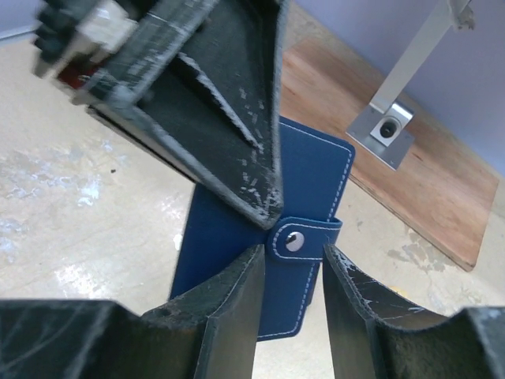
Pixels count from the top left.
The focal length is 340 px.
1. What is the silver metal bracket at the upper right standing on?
A brown wooden board
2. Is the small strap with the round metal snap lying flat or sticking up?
The strap is lying flat.
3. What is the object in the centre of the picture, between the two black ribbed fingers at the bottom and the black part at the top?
A navy blue case with stitched edges
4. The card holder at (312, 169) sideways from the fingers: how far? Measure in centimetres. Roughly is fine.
Right: 1cm.
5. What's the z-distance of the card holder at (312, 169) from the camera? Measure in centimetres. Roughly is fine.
16cm.
